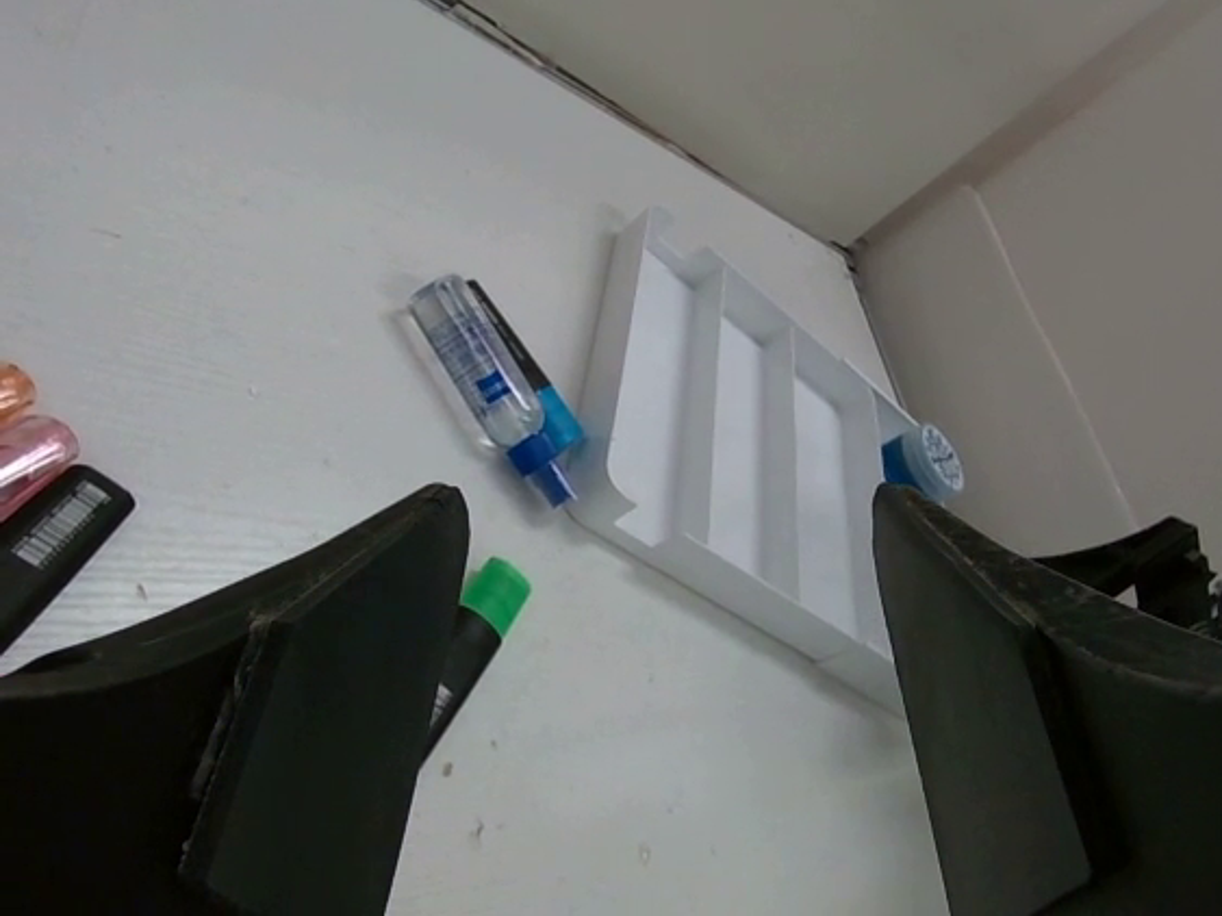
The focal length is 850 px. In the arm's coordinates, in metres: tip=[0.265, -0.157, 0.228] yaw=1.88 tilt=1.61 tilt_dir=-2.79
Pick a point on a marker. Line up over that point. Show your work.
Marker: at (493, 591)
Spot straight below the gripper: (176, 799)
Error right in the picture ~ 0.089 m
Error up in the picture ~ 0.105 m
Picture right, in the arm's axes = (cos(yaw), sin(yaw)) = (cos(1.88), sin(1.88)) = (-0.304, 0.953)
Picture up, in the arm's axes = (-sin(yaw), cos(yaw)) = (-0.953, -0.304)
Move = error right * picture right + error up * picture up = 0.089 * (-0.304, 0.953) + 0.105 * (-0.953, -0.304) = (-0.127, 0.053) m
Goal = tip + move = (0.265, -0.157) + (-0.127, 0.053) = (0.138, -0.104) m
Distance to move = sqrt((-0.127)**2 + 0.053**2) = 0.138 m
Lined up to begin with (within 0.02 m)? 0.138 >= 0.02, so no
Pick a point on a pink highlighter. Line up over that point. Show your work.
Pink highlighter: at (35, 443)
Spot straight below the gripper: (176, 799)
Error right in the picture ~ -0.085 m
Error up in the picture ~ 0.088 m
Picture right, in the arm's axes = (cos(yaw), sin(yaw)) = (cos(1.88), sin(1.88)) = (-0.304, 0.953)
Picture up, in the arm's axes = (-sin(yaw), cos(yaw)) = (-0.953, -0.304)
Move = error right * picture right + error up * picture up = -0.085 * (-0.304, 0.953) + 0.088 * (-0.953, -0.304) = (-0.058, -0.108) m
Goal = tip + move = (0.265, -0.157) + (-0.058, -0.108) = (0.207, -0.265) m
Distance to move = sqrt((-0.058)**2 + (-0.108)**2) = 0.123 m
Lined up to begin with (within 0.02 m)? 0.123 >= 0.02, so no
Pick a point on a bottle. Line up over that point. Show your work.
Bottle: at (456, 324)
Spot straight below the gripper: (176, 799)
Error right in the picture ~ 0.035 m
Error up in the picture ~ 0.227 m
Picture right, in the arm's axes = (cos(yaw), sin(yaw)) = (cos(1.88), sin(1.88)) = (-0.304, 0.953)
Picture up, in the arm's axes = (-sin(yaw), cos(yaw)) = (-0.953, -0.304)
Move = error right * picture right + error up * picture up = 0.035 * (-0.304, 0.953) + 0.227 * (-0.953, -0.304) = (-0.227, -0.036) m
Goal = tip + move = (0.265, -0.157) + (-0.227, -0.036) = (0.038, -0.193) m
Distance to move = sqrt((-0.227)**2 + (-0.036)**2) = 0.230 m
Lined up to begin with (within 0.02 m)? 0.230 >= 0.02, so no
